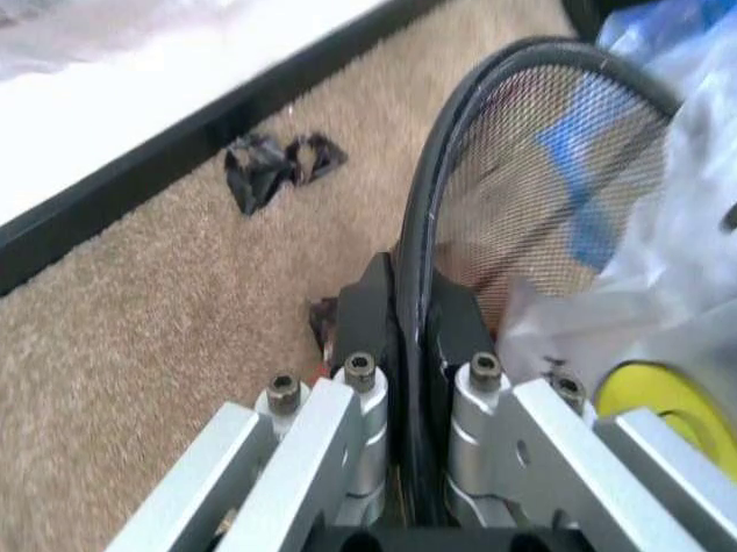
**How far does point 291,177 lie from the point of view of this shot?
1. 404 mm
2. 589 mm**
1

**camera to point 112,399 distance pls
1. 299 mm
2. 506 mm**
1

**What's the camera's distance to point 128,497?
1. 285 mm
2. 86 mm
3. 157 mm**
1

**Is point 18,486 farther from the camera than point 374,54?
1. No
2. Yes**
1

**Work out how far point 353,110 is from the camera's viewpoint.
1. 252 mm
2. 453 mm**
2

**What depth does the camera see point 443,293 at?
1. 113 mm
2. 70 mm**
1

**Using depth, how far is point 128,497 from point 374,54?
1. 2036 mm
2. 4378 mm
3. 947 mm
4. 441 mm**
4

**Between point 18,486 and point 443,293, what's the distance?
1. 333 mm
2. 177 mm
3. 626 mm**
1

